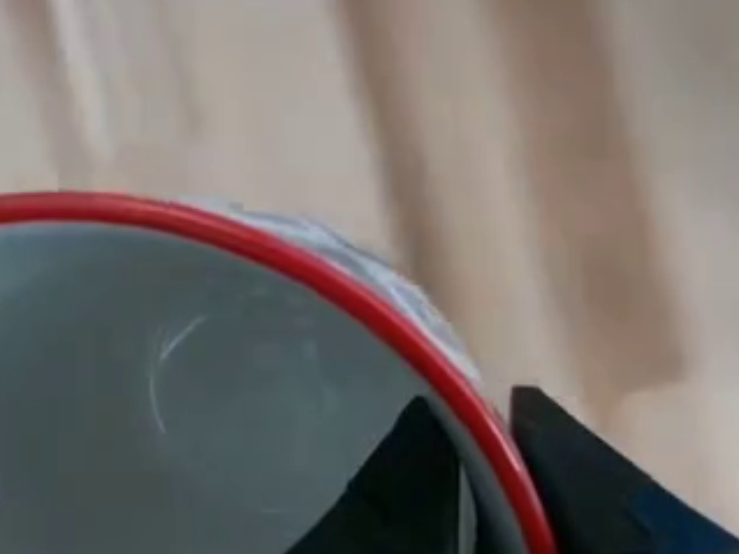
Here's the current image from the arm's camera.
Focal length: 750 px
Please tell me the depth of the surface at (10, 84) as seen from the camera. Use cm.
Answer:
Roughly 24.1 cm from the viewpoint.
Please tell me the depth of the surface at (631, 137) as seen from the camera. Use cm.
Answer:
Its depth is about 24.7 cm.
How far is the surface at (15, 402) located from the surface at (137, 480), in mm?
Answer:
Looks like 34 mm.
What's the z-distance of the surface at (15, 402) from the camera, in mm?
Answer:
The camera is 125 mm from the surface at (15, 402).
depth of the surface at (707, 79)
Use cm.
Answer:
24.8 cm.
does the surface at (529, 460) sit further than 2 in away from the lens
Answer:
yes
